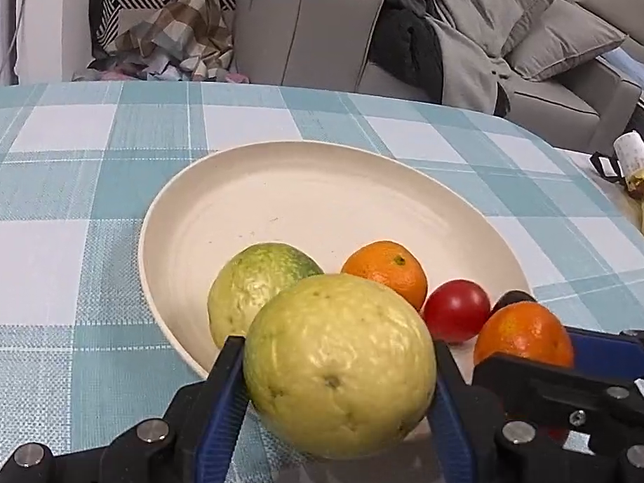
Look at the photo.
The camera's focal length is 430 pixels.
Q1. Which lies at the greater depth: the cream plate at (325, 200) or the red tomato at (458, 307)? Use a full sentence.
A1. Of the cream plate at (325, 200) and the red tomato at (458, 307), the camera is farther from the cream plate.

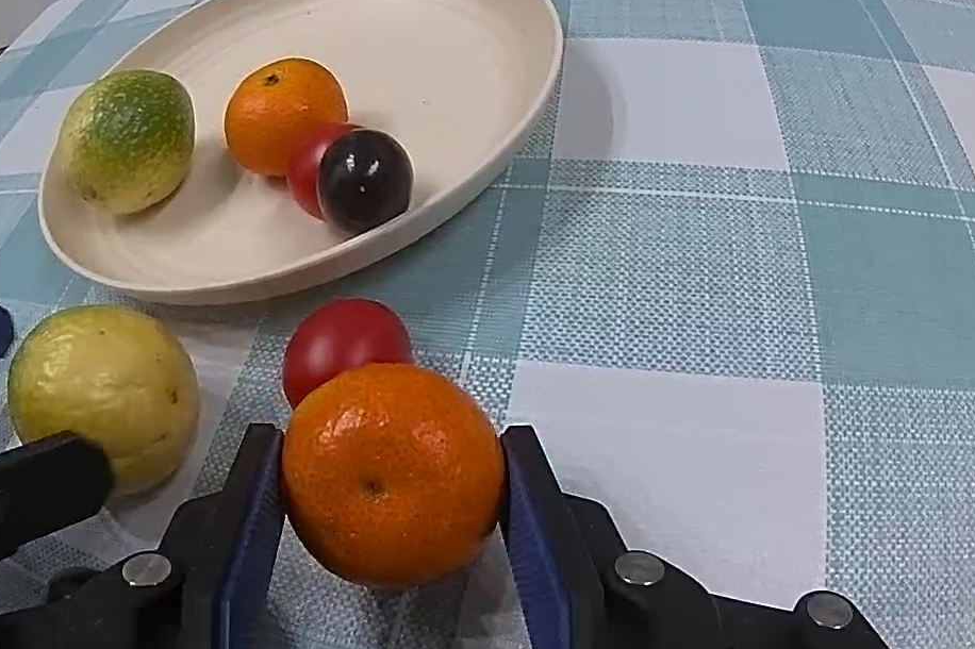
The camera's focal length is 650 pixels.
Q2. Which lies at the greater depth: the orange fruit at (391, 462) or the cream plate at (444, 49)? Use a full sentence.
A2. Of the orange fruit at (391, 462) and the cream plate at (444, 49), the camera is farther from the cream plate.

